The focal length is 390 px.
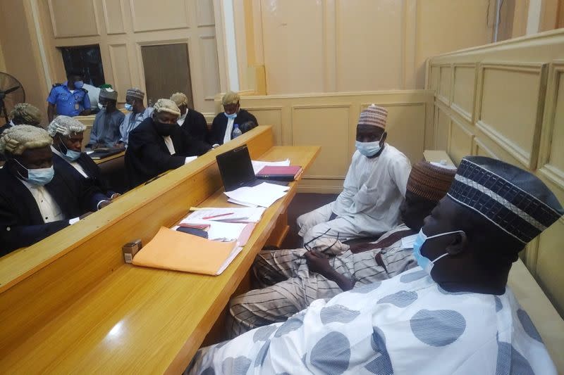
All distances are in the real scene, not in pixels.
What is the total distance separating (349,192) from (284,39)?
399 cm

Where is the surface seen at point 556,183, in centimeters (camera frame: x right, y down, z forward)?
(72, -1, 103)

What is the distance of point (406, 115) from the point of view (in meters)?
4.18

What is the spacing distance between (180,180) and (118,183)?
261cm

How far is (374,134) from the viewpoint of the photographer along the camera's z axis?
2430mm

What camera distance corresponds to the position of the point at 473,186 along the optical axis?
930 millimetres

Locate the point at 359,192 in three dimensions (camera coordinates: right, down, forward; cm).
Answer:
(50, 3, 251)

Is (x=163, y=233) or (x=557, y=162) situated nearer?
(x=557, y=162)

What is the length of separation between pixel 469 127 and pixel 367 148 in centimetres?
59

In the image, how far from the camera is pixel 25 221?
6.60 feet

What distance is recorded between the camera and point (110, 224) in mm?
1369

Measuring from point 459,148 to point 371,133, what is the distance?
0.57 m

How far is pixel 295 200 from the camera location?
4430mm

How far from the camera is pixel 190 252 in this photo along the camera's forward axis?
4.83 feet

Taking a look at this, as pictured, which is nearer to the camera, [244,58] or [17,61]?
[244,58]

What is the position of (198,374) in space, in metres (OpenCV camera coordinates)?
(-0.25, 0.56, 1.18)

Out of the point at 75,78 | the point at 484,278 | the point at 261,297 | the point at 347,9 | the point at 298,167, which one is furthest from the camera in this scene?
the point at 75,78

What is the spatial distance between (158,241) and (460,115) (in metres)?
1.93

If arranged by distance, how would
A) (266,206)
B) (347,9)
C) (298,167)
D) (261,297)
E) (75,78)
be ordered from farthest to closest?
1. (75,78)
2. (347,9)
3. (298,167)
4. (266,206)
5. (261,297)

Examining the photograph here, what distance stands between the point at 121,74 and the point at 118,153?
373 centimetres

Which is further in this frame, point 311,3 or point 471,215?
point 311,3

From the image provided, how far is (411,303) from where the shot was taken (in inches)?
38.7

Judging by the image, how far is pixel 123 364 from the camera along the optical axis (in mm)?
947
